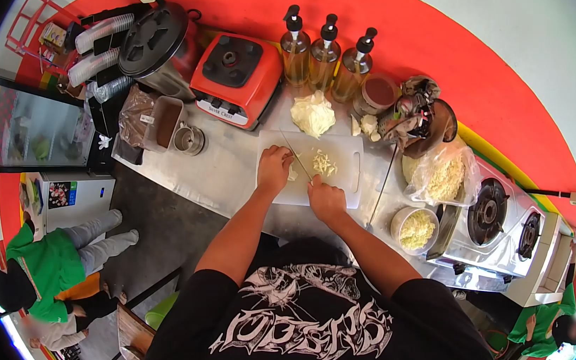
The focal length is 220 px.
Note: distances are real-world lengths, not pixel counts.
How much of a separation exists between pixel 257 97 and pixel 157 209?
4.815ft

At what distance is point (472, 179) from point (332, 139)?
1.435 feet

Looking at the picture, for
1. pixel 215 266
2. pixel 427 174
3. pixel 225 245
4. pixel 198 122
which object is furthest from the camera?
pixel 198 122

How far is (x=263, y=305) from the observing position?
278 millimetres

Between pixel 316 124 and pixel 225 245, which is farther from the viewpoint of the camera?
pixel 316 124

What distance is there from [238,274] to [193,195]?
41.1 centimetres

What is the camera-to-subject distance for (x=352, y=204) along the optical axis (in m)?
0.603

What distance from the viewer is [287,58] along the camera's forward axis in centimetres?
45.5

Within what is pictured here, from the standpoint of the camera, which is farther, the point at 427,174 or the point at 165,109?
the point at 165,109

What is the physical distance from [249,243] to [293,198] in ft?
0.767

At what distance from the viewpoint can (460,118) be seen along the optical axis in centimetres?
44.9

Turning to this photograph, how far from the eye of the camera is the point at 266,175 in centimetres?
52.1

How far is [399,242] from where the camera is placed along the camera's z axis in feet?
1.736

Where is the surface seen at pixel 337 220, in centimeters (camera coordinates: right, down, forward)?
(11.9, 9.8, 50.2)

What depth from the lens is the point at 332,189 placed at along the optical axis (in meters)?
0.539

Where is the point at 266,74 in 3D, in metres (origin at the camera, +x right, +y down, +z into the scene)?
(-0.054, -0.249, 0.469)

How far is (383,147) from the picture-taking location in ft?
2.292

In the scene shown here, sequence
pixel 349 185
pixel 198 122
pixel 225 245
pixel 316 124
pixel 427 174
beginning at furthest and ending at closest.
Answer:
1. pixel 198 122
2. pixel 349 185
3. pixel 316 124
4. pixel 427 174
5. pixel 225 245

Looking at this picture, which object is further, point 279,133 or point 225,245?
point 279,133

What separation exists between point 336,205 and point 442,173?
321 mm

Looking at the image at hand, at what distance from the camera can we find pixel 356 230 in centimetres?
47.8

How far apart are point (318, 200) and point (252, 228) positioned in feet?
0.629

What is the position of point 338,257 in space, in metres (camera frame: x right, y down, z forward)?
(0.139, 0.219, 0.570)
